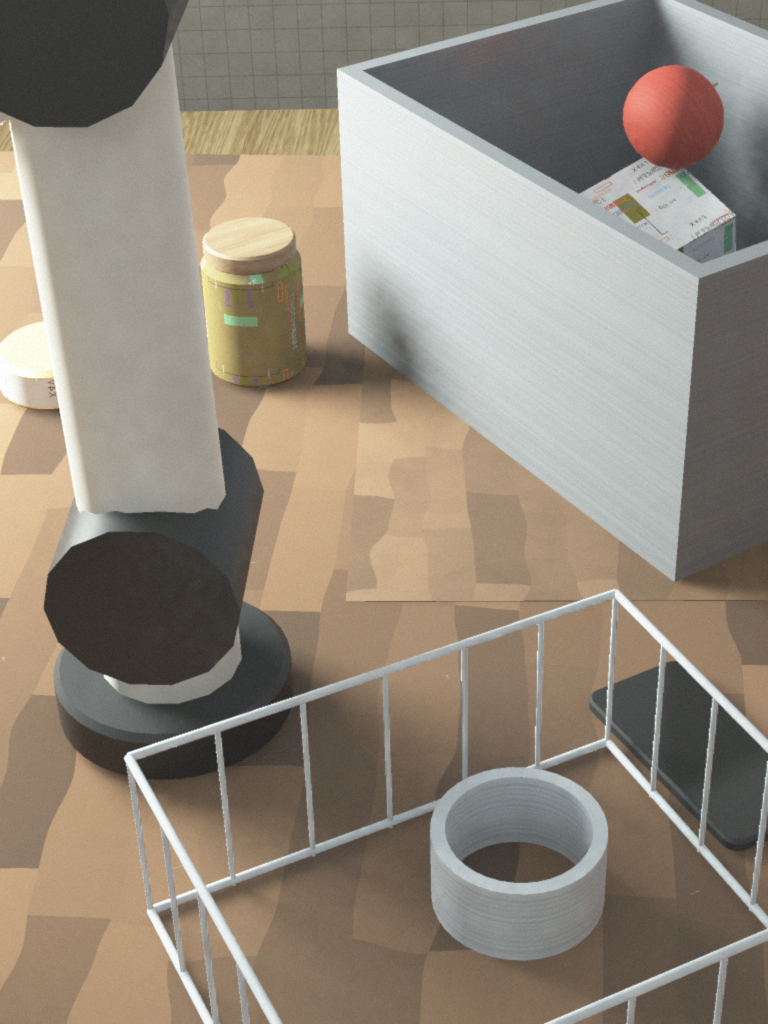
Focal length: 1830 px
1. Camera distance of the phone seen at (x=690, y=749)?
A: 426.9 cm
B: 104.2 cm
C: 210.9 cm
B
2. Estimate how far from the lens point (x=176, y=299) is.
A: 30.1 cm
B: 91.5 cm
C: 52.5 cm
B
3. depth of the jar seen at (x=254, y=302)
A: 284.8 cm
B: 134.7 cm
B
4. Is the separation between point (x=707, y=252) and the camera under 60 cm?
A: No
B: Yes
A
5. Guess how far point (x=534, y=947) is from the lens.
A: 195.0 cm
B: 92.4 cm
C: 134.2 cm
B
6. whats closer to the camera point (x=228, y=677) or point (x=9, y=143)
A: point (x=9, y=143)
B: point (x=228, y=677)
B
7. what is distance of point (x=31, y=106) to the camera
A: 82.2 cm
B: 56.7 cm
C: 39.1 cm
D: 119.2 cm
A
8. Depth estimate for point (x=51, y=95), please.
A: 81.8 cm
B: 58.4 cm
A
